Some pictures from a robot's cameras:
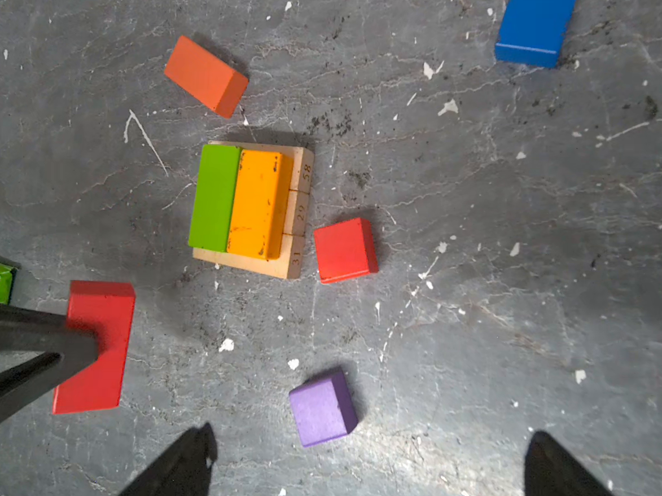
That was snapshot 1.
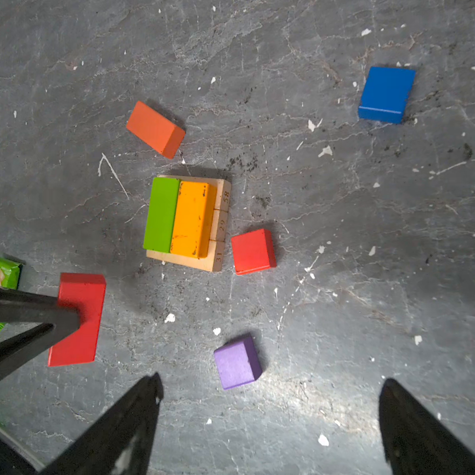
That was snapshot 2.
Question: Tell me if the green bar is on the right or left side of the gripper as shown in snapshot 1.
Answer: left

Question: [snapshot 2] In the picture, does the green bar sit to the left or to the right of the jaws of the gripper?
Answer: left

